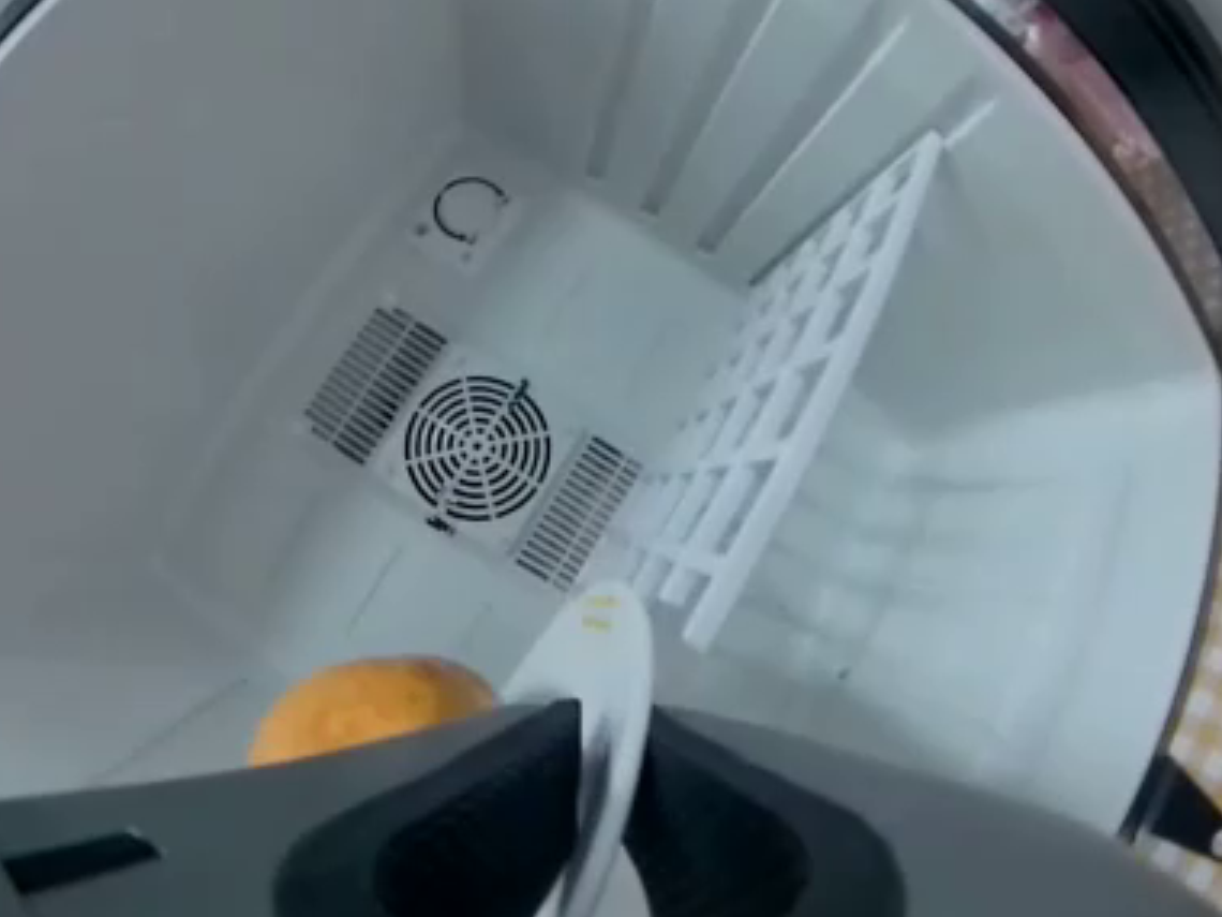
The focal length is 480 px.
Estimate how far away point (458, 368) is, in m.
0.264
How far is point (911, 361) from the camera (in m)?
0.251
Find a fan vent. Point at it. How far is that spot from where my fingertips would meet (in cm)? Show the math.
Where the fingertips would meet: pixel (571, 690), depth ~ 10.7 cm
Fan vent: pixel (474, 442), depth ~ 26.1 cm
Forward = object depth - fingertip depth = 26.1 - 10.7 = 15.4 cm
Right of the fingertips ~ -6.3 cm
Down from the fingertips ~ -6.4 cm
Distance = sqrt(forward**2 + right**2 + down**2) = sqrt(15.4**2 + (-6.3)**2 + (-6.4)**2) = 17.8 cm
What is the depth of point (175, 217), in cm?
13.2
